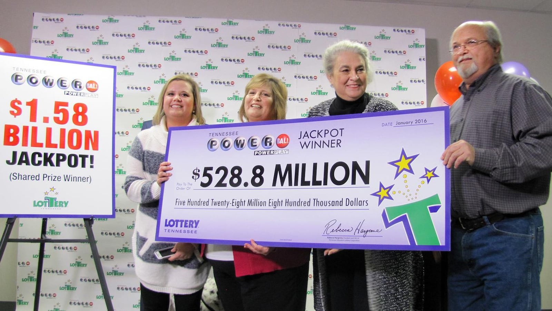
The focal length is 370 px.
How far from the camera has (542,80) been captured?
405 centimetres

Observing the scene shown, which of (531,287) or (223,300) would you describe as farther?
(223,300)

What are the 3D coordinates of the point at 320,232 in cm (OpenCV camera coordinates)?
(17, 30, 143)

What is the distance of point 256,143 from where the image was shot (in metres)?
1.63

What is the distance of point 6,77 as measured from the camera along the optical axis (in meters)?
2.17

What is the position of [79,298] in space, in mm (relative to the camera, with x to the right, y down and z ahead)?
(-1773, 1289, 3354)

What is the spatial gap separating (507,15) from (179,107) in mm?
3937

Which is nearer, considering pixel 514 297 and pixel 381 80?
pixel 514 297

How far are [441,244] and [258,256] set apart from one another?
69 cm

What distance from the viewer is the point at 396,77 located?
3.65 meters

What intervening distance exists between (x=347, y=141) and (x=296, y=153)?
217mm

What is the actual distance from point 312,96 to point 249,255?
236 centimetres

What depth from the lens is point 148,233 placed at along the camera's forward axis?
6.16 feet

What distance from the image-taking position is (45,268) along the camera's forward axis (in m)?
3.34

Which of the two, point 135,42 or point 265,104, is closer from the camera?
point 265,104

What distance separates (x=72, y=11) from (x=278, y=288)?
3.69 m

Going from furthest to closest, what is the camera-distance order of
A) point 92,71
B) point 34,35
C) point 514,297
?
point 34,35, point 92,71, point 514,297

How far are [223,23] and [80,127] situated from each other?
6.23 ft

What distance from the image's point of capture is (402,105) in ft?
11.9

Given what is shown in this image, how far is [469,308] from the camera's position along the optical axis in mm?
1497

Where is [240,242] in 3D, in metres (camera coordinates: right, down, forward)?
(-0.14, 0.36, 1.52)

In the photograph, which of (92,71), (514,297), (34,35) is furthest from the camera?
(34,35)

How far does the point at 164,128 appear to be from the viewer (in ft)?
6.68
